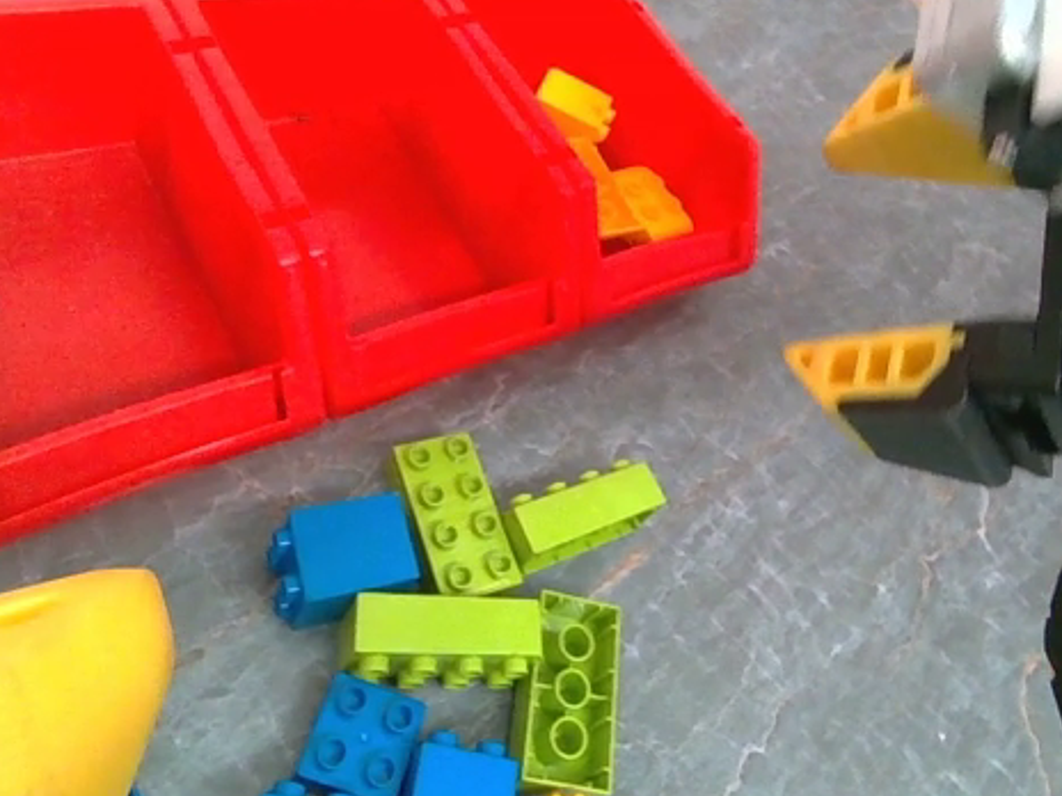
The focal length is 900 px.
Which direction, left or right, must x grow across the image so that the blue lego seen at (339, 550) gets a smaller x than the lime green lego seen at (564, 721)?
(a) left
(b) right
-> (b) right
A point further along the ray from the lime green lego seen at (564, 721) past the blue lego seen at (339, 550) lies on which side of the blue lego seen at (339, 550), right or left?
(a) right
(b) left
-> (b) left
